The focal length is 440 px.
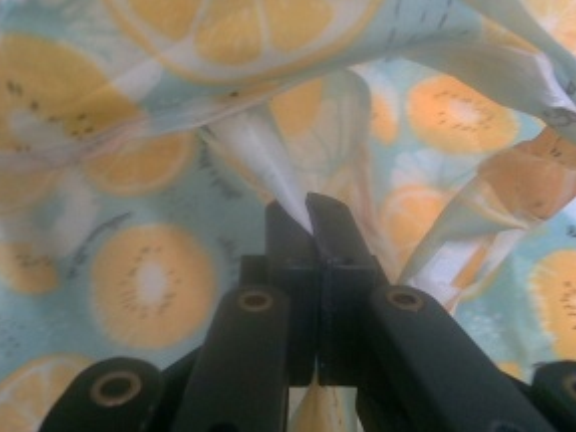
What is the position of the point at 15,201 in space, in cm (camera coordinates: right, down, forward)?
(-10.8, -0.6, 16.6)

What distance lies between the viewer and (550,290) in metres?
0.15

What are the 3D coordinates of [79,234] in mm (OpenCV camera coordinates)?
(-80, 7, 162)

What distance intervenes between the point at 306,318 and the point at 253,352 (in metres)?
0.02

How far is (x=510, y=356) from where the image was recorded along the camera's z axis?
0.14 meters

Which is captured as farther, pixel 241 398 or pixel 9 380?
pixel 9 380

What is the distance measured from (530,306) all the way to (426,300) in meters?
0.09

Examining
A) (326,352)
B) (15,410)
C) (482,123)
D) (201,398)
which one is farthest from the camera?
(482,123)

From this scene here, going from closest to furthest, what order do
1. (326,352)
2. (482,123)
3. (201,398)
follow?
(201,398) < (326,352) < (482,123)

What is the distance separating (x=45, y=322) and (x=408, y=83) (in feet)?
0.57

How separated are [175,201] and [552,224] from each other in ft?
0.47

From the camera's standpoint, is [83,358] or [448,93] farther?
[448,93]

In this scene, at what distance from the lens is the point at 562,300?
15.0 cm

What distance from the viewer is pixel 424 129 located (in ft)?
0.61

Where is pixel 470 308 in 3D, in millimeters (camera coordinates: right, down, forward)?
(60, 30, 148)

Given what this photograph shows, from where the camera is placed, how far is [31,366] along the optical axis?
13.7cm

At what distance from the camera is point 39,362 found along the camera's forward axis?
5.43 inches

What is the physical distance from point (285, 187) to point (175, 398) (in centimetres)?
5.4

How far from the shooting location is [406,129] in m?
0.18

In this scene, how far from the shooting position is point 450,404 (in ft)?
0.17

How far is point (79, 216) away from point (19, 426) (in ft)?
0.24

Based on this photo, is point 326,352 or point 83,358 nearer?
point 326,352

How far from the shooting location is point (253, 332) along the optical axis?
0.212ft
